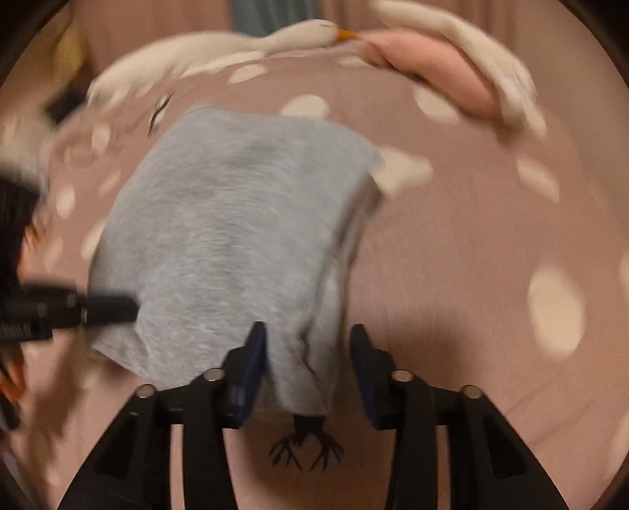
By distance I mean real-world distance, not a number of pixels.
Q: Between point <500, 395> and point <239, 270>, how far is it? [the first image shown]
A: Point <239, 270> and point <500, 395> are 16.2 centimeters apart.
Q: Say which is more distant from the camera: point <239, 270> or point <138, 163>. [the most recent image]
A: Measured from the camera, the farther of point <239, 270> and point <138, 163> is point <138, 163>.
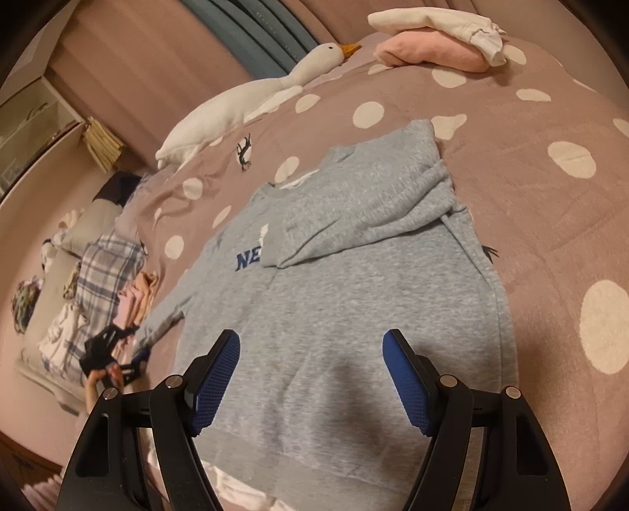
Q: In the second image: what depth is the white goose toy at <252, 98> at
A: The camera sees the white goose toy at <252, 98> at a depth of 62.8 centimeters.
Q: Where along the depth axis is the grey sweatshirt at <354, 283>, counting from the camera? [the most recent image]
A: From the lens, the grey sweatshirt at <354, 283> is about 21.7 centimeters away.
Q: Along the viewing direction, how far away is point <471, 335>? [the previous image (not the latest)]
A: Seen from the camera, point <471, 335> lies at a depth of 11.3 centimeters.
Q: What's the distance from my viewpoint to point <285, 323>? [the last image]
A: From where the picture was taken, point <285, 323> is about 24.0 centimeters away.
